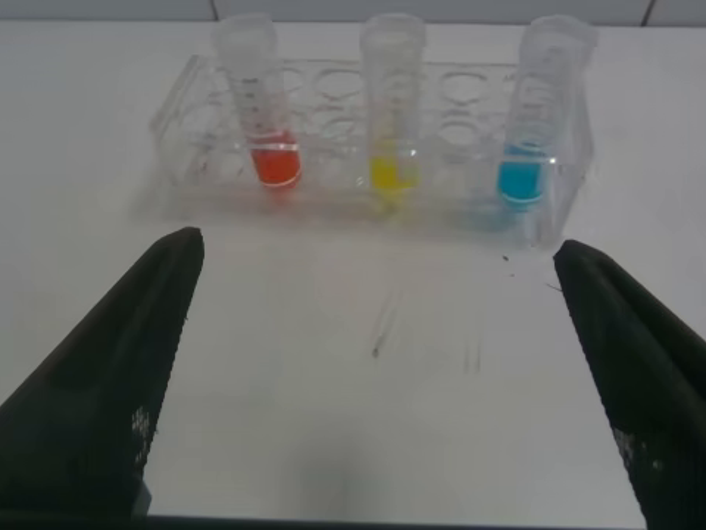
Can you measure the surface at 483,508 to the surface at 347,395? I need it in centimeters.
8.1 cm
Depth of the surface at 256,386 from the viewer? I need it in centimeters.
25.5 cm
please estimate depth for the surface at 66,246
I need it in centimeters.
32.3 cm
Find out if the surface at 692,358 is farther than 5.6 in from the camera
no
